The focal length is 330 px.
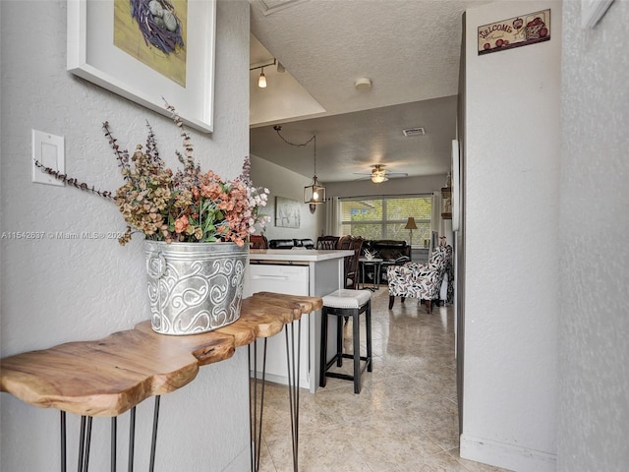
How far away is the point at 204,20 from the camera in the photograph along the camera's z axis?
1.18 m

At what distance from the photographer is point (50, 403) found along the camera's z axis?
0.50 metres

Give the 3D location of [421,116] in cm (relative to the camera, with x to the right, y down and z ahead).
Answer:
(142, -159, 434)

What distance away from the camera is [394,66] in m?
2.18

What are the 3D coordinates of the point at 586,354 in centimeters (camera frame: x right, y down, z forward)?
(41, 18, 50)

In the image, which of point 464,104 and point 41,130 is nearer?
point 41,130

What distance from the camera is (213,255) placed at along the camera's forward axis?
2.75ft

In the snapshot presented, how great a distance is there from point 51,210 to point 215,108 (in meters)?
0.75

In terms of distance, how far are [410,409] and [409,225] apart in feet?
21.9

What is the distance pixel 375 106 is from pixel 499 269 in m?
1.84

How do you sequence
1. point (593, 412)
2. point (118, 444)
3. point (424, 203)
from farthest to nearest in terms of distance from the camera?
1. point (424, 203)
2. point (118, 444)
3. point (593, 412)

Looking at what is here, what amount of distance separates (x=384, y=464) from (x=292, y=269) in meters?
1.23

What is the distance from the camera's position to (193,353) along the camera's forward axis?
0.69 metres

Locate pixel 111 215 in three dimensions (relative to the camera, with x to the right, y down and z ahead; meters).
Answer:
(-0.55, -0.05, 0.89)

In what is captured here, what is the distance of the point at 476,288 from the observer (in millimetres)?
1631

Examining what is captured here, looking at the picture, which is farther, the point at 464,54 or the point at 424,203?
the point at 424,203

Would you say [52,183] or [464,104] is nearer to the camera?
[52,183]

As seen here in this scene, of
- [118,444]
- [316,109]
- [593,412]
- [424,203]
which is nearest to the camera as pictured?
[593,412]

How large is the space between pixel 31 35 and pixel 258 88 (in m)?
2.82

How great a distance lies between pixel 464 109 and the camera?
175 centimetres

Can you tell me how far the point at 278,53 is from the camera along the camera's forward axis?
2.07m

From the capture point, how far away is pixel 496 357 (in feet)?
5.18

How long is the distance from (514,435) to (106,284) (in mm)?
1837
